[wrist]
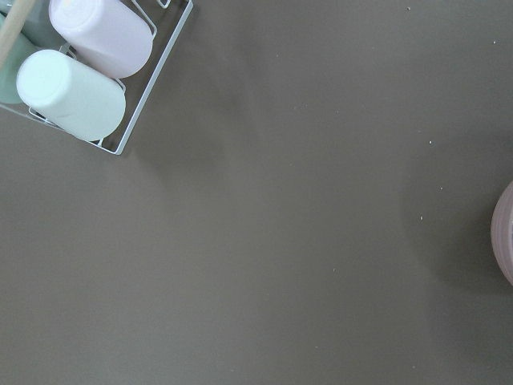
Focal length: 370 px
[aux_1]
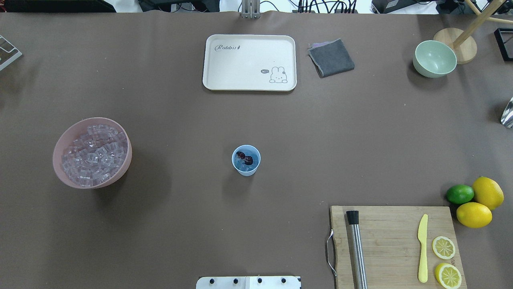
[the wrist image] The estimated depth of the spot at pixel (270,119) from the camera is 48.9 centimetres.
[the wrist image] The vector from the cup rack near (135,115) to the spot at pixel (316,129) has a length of 24.0 centimetres.
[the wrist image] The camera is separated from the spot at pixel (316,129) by 48.6 centimetres.
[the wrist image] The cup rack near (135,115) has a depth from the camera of 49.1 centimetres.
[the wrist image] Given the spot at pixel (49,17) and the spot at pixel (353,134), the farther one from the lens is the spot at pixel (353,134).
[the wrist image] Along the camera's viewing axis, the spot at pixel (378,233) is 47.9 centimetres out.
